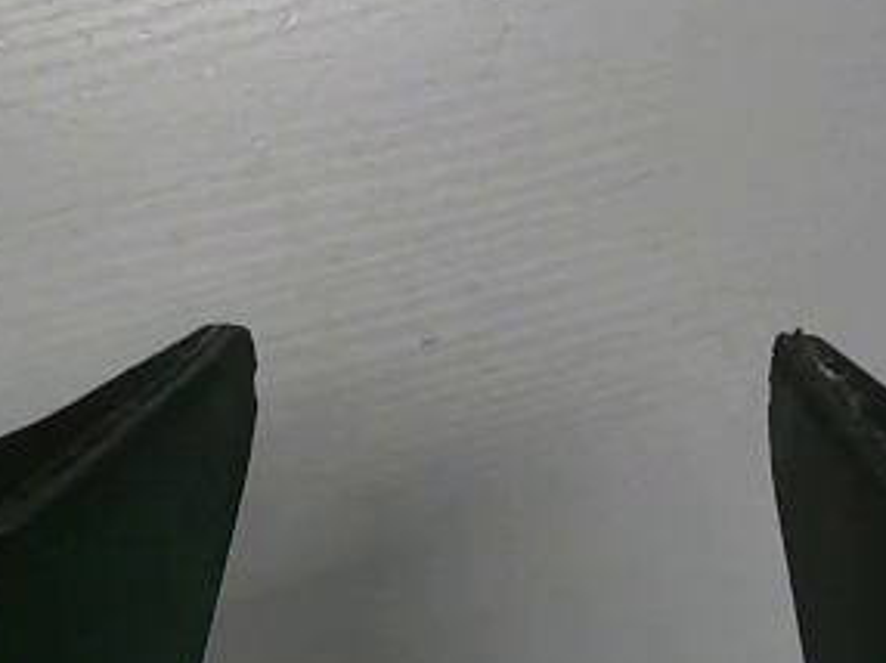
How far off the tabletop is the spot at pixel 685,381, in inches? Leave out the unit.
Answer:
0.0
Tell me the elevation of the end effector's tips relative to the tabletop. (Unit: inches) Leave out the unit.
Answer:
4.6
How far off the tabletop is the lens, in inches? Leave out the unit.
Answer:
10.3
